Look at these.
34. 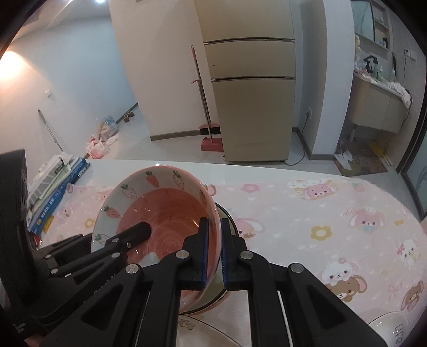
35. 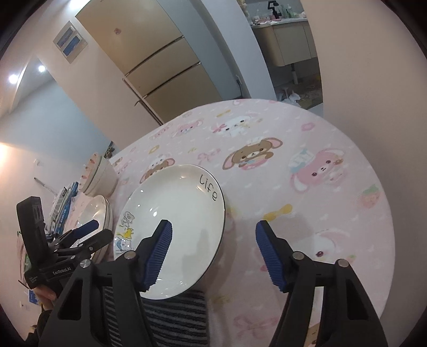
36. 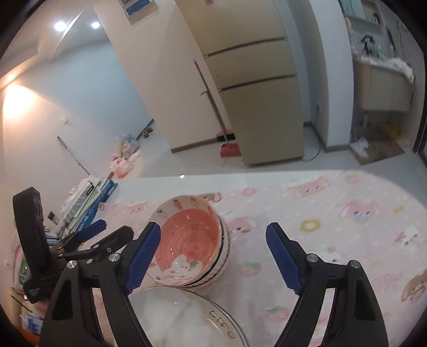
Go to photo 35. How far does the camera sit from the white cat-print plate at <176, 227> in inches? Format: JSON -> {"value_in": 9.2}
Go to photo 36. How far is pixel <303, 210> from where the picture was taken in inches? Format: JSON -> {"value_in": 9.6}
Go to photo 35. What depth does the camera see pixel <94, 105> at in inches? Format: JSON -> {"value_in": 55.4}
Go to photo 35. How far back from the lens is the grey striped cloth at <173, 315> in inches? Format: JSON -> {"value_in": 5.1}
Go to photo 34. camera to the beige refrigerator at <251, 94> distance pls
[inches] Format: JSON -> {"value_in": 35.0}
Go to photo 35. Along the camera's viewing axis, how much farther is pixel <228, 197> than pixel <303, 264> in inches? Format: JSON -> {"value_in": 6.3}
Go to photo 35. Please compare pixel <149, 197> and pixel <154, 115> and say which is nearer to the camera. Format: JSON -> {"value": "pixel <149, 197>"}
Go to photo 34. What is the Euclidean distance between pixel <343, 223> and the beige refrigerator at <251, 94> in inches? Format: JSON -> {"value_in": 36.3}
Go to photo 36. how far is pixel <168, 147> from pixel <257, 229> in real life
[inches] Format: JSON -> {"value_in": 85.9}
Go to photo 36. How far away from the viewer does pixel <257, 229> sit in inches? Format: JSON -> {"value_in": 10.0}
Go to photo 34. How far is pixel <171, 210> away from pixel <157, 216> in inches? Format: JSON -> {"value_in": 0.7}
